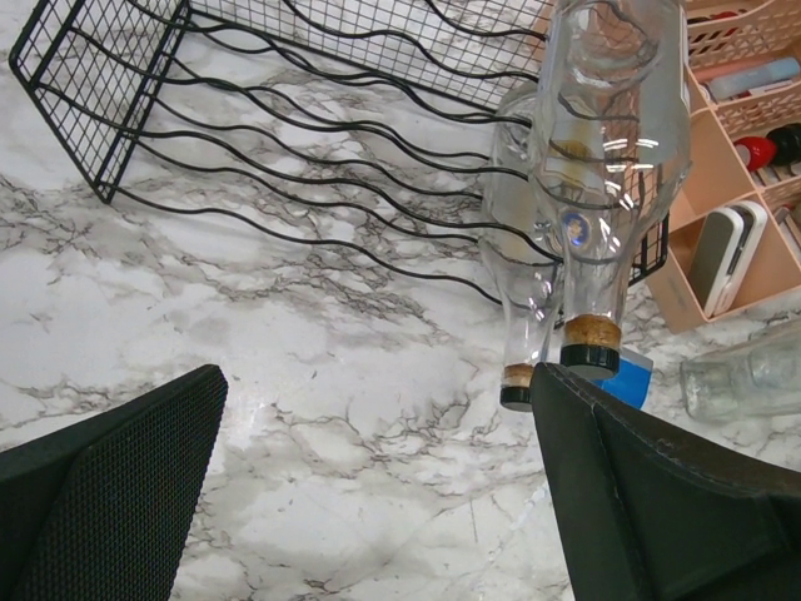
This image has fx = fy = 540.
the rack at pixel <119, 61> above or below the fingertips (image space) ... above
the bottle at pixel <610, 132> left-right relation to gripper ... right
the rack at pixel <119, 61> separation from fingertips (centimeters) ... 42
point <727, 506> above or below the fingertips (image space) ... below
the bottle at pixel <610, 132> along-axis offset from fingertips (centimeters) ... 18
